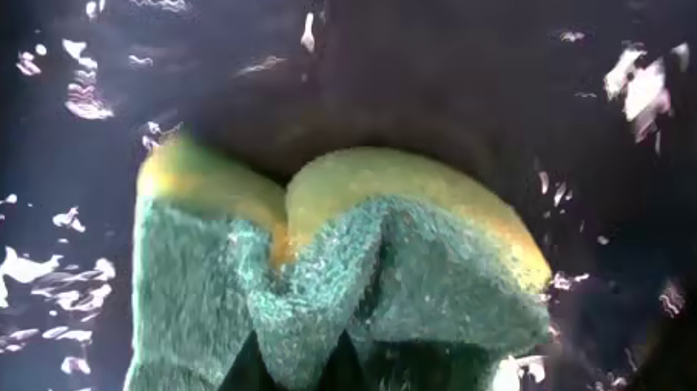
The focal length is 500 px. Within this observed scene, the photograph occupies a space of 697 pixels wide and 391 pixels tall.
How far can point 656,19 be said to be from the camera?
10.4cm

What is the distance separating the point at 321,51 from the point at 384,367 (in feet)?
0.206

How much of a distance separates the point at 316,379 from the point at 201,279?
0.028m

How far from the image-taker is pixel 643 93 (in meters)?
0.110

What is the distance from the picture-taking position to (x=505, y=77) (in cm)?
10.7

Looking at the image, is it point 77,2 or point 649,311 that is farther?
point 649,311

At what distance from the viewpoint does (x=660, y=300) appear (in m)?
0.131

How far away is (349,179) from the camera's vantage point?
8.9cm

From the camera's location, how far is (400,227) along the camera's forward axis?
3.33 inches

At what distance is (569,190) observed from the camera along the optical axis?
118 mm

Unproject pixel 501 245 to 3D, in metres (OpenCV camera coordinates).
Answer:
(0.026, 0.008, 0.088)

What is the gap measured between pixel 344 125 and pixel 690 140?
0.248 feet

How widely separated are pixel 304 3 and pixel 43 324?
0.103 m

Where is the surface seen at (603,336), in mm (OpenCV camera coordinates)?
(65, 36, 135)

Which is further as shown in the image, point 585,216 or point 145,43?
point 585,216

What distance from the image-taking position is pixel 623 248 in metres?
0.125

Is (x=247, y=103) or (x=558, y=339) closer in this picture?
(x=247, y=103)

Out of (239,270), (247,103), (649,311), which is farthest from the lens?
(649,311)

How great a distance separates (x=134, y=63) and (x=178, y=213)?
0.117 feet

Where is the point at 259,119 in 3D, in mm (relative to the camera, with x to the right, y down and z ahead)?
(-19, -16, 106)

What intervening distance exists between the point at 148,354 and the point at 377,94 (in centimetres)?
7.0

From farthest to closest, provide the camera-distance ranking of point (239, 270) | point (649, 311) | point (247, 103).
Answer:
point (649, 311)
point (247, 103)
point (239, 270)

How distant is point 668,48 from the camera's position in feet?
0.351
